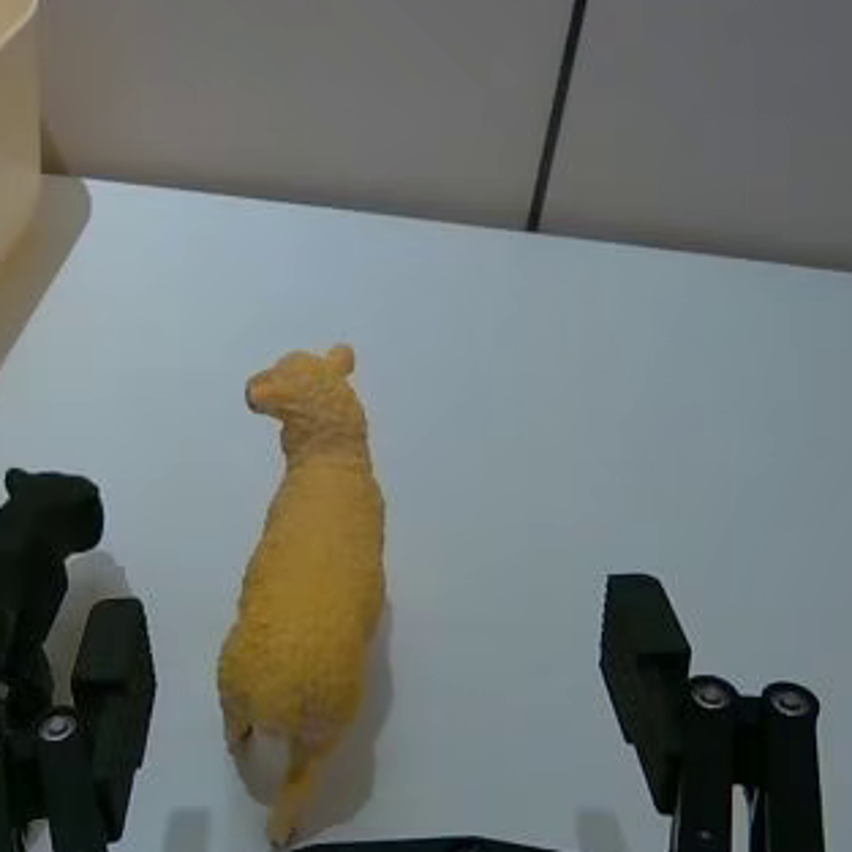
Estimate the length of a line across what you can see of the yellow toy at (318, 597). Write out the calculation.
Actual size: about 2.8 cm
Endpoints: (239, 590), (383, 604)
Size in pixels = sqrt((383 - 239)^2 + (604 - 590)^2) = 145 px
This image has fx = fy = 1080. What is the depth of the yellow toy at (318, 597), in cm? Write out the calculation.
Distance = focal length * actual size / size in pixels = 1080 * 2.8 / 145 = 20.9 cm
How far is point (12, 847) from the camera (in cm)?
13.7
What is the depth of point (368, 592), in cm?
21.0
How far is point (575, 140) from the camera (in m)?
0.376
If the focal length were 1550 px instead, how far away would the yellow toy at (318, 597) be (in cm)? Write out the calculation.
Distance = focal length * actual size / size in pixels = 1550 * 2.8 / 145 = 29.9 cm
